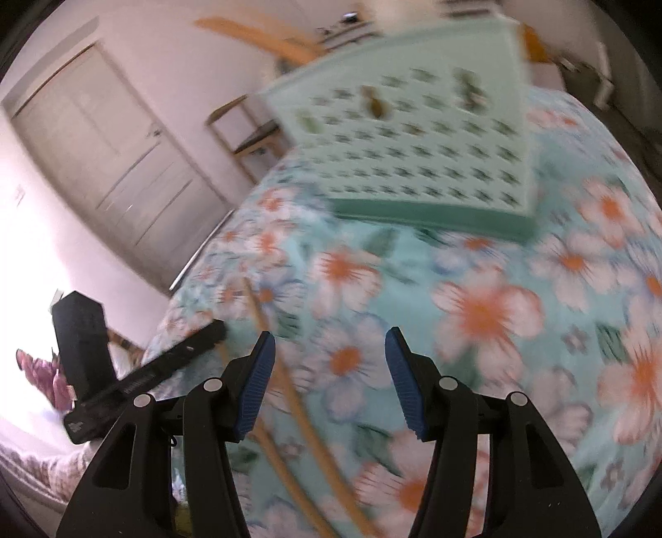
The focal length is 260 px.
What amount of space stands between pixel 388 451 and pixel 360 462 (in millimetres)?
16

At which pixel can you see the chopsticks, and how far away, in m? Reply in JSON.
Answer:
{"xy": [290, 393], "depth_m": 0.148}

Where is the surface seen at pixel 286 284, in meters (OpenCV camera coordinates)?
(-0.034, 0.009, 0.214)

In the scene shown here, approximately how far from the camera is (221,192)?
170.7 cm

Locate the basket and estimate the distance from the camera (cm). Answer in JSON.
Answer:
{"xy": [414, 137], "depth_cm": 13.1}

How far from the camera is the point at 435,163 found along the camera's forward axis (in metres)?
0.140

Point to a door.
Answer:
(116, 166)

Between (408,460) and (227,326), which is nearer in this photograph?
(408,460)

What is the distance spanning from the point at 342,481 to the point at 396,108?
0.684 ft

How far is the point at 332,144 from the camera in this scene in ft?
0.570

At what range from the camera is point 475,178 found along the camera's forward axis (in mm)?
129

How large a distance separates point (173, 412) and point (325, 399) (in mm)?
93

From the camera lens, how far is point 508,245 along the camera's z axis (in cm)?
13.5

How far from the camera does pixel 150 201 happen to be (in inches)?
54.82

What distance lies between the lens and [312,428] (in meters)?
0.129

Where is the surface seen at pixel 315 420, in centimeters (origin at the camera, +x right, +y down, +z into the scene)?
(-0.7, 8.6, 13.2)

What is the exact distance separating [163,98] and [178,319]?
176.5 centimetres

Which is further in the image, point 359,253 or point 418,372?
point 359,253

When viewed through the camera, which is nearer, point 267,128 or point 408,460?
point 408,460

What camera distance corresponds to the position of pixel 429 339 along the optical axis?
13.1 cm
